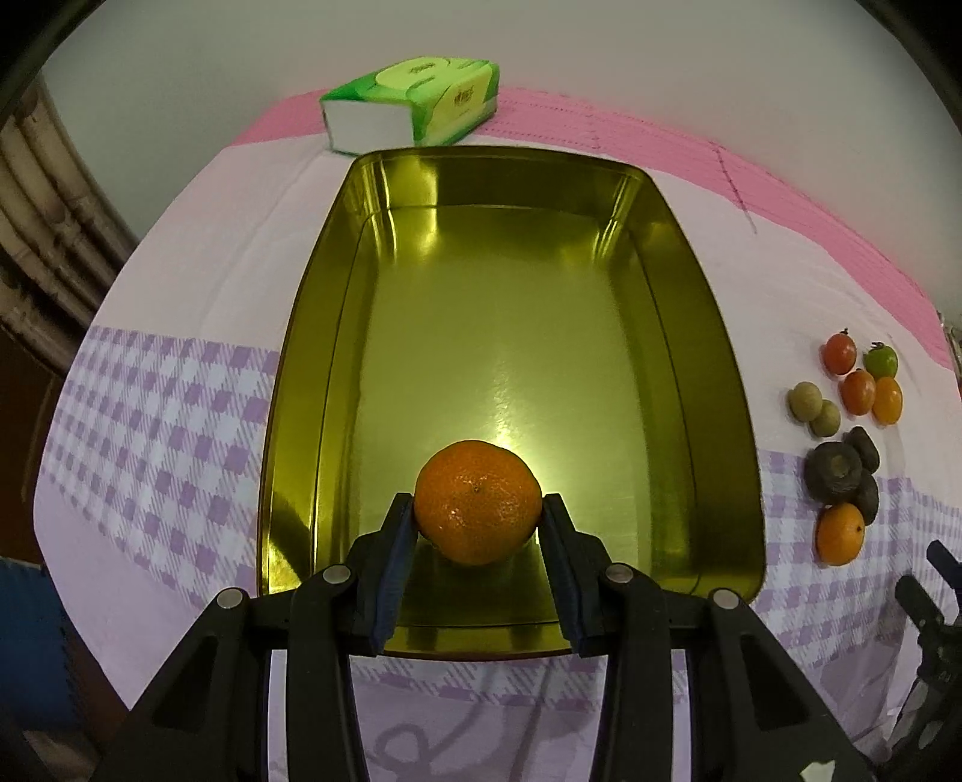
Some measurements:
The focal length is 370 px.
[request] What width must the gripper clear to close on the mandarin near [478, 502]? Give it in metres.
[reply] approximately 0.038m
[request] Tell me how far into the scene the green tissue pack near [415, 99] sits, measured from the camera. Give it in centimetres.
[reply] approximately 18.5cm
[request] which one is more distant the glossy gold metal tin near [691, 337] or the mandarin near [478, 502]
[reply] the glossy gold metal tin
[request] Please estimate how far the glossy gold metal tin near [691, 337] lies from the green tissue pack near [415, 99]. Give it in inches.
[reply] approximately 9.1in
